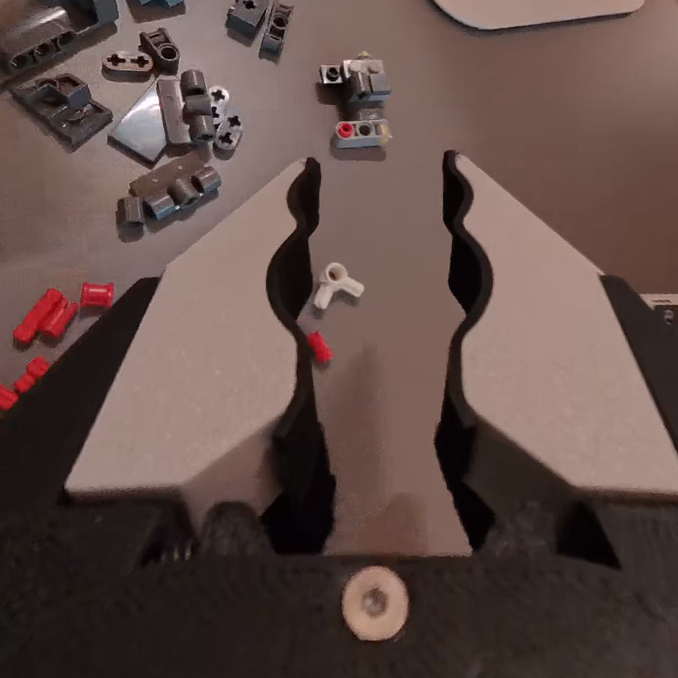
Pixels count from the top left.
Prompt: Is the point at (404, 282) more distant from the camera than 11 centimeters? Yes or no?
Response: Yes.

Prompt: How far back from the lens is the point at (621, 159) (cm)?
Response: 25.7 centimeters.

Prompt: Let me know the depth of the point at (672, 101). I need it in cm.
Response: 27.9 centimeters.

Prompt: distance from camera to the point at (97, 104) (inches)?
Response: 6.8 inches.

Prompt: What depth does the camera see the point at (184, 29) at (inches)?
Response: 7.4 inches.

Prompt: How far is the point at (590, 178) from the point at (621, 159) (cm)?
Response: 2.7 centimeters.

